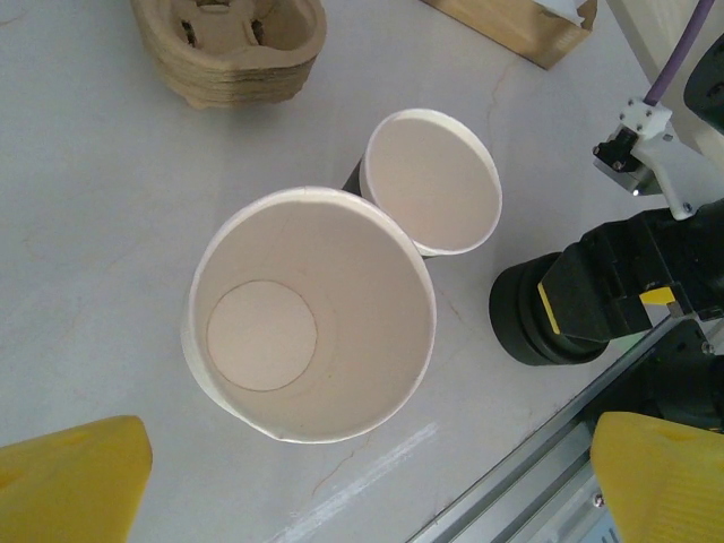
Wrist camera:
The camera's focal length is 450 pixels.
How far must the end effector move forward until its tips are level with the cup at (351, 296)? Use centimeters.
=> 11.8 cm
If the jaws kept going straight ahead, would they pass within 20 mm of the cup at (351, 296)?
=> no
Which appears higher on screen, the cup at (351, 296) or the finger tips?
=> the cup at (351, 296)
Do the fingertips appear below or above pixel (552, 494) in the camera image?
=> above
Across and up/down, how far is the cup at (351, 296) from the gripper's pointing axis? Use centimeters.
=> left: 0.8 cm / down: 3.2 cm
